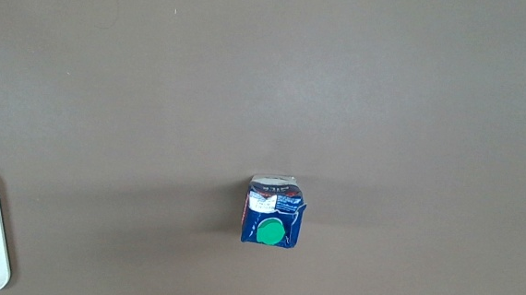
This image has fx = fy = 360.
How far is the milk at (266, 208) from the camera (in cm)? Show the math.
Actual size ≈ 7.0 cm
Endpoints: (244, 205), (302, 214)
Apparent size = √((302 − 244)² + (214 − 205)²) = 59 px
Distance from the camera = focal length × actual size / apparent size = 360 × 7.0 / 59 = 42.7 cm
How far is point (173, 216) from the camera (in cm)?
62.8
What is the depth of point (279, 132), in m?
0.61
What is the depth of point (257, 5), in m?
0.58
